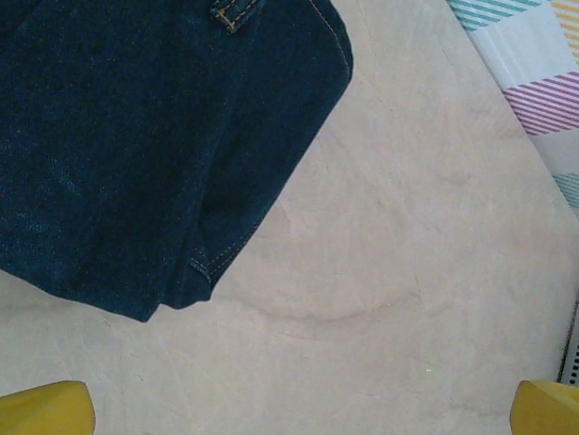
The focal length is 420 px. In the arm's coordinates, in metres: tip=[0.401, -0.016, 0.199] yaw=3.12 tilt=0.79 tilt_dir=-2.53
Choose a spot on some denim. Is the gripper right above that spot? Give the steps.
Denim: pixel (139, 122)
Where the gripper would land: (124, 319)
Error right in the image ≈ 0.000 m
Error up in the image ≈ 0.085 m
Image right, in the arm's axes = (cos(yaw), sin(yaw)) = (cos(3.12), sin(3.12)) = (-1.000, 0.022)
Image up, in the arm's axes = (-sin(yaw), cos(yaw)) = (-0.022, -1.000)
Move = error right · image right + error up · image up = 0.000 · (-1.000, 0.022) + 0.085 · (-0.022, -1.000) = (-0.002, -0.085) m
New position = tip + move = (0.401, -0.016) + (-0.002, -0.085) = (0.399, -0.101) m
Distance to move = √((-0.002)² + (-0.085)²) = 0.085 m
Lined up (within 0.02 m)? 0.085 ≥ 0.02, so no
